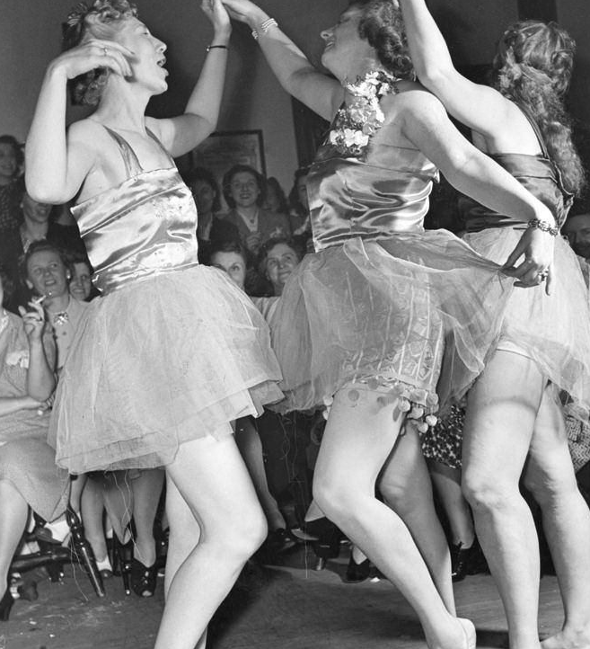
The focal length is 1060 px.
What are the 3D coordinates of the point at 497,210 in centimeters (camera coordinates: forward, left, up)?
(219, -42, 23)

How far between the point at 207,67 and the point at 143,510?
160 centimetres

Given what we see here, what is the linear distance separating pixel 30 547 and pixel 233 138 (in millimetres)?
1715

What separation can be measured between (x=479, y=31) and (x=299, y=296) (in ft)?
6.12

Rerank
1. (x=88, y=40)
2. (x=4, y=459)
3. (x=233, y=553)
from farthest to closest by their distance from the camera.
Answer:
(x=4, y=459), (x=88, y=40), (x=233, y=553)

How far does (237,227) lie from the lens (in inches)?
163

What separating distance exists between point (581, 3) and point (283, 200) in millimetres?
1323

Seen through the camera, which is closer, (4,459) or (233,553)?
(233,553)

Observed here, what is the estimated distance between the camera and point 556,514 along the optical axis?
8.57 ft

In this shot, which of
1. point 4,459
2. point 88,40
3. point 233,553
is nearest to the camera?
point 233,553

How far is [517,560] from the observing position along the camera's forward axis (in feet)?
7.55

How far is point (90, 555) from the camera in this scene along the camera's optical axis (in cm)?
368

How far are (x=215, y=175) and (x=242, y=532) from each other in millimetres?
2184

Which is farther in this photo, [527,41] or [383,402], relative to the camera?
[527,41]

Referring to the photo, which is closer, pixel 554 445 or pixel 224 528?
pixel 224 528

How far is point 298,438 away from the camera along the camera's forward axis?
4.08m

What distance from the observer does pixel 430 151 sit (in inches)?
89.6

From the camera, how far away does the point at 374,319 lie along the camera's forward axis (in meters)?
2.30

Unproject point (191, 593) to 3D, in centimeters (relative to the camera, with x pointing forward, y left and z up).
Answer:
(217, 21, -55)

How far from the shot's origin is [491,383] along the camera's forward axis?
2.37 metres

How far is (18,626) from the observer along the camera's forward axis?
3378 millimetres

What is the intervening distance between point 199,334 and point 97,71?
2.41ft

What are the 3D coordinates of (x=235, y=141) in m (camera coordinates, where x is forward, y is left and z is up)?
(4.07, 0.22, 0.69)
